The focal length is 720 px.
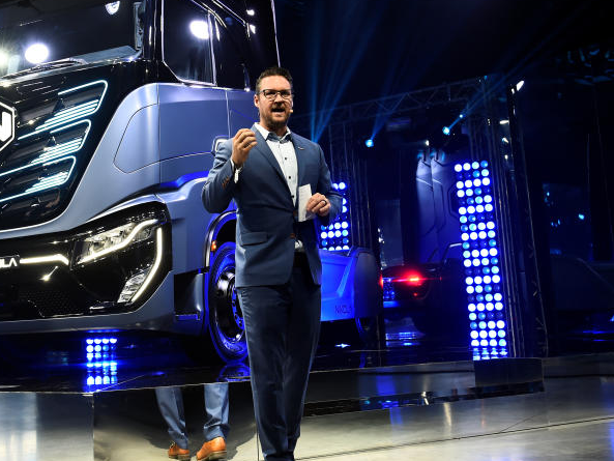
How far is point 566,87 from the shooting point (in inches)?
455

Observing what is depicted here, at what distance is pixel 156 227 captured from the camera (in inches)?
140

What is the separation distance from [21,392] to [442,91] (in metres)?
8.33

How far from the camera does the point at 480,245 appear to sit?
31.4 ft

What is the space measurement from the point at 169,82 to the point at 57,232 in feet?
3.21

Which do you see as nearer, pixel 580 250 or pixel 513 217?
pixel 513 217

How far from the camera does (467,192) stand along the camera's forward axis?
980cm

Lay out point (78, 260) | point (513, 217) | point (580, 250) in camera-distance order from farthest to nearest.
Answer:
point (580, 250) > point (513, 217) > point (78, 260)

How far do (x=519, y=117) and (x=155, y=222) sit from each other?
677 cm

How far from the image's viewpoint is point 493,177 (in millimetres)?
9505

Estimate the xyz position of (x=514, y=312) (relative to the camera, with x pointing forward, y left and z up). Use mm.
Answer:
(9228, -2528, -996)

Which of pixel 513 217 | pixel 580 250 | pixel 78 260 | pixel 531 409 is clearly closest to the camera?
pixel 78 260

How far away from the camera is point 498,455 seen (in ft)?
11.3

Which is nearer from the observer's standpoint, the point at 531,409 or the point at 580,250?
the point at 531,409

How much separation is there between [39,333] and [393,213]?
399 inches

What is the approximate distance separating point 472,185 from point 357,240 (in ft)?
5.80

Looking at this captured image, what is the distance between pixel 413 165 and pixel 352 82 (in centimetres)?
253

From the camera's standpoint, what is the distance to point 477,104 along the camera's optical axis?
9.64 metres

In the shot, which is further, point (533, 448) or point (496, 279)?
point (496, 279)

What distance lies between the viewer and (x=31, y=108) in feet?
11.9

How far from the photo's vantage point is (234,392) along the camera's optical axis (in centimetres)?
315

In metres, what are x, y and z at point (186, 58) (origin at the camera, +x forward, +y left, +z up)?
(3.93, 0.67, 0.96)

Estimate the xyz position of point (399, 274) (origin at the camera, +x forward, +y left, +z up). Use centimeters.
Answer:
(1047, -129, -61)
